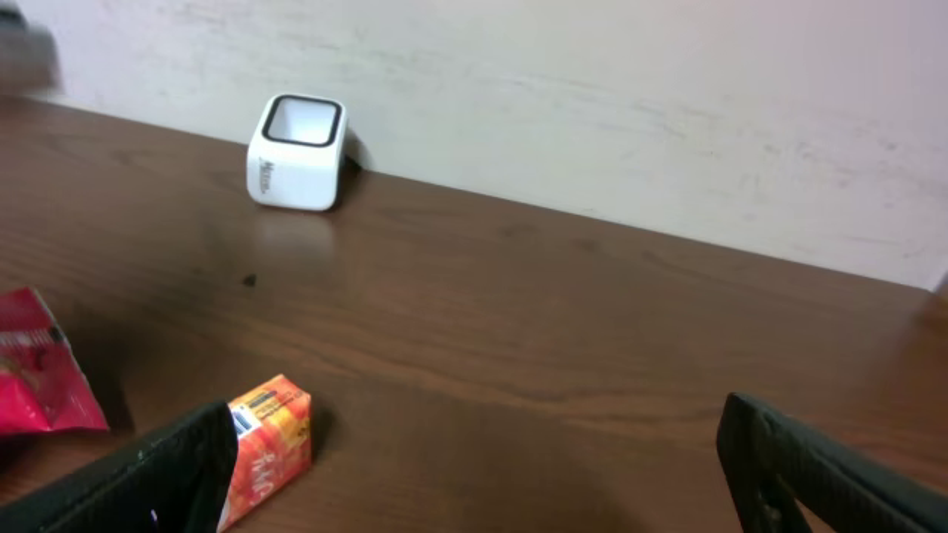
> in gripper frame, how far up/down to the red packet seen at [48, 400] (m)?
Down by 0.080 m
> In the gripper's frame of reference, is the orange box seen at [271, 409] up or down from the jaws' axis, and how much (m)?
Down by 0.082 m
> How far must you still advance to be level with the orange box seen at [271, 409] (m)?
Approx. 0.101 m
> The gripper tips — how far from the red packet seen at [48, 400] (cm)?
Approx. 23.7 cm
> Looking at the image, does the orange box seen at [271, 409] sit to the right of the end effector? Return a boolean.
False
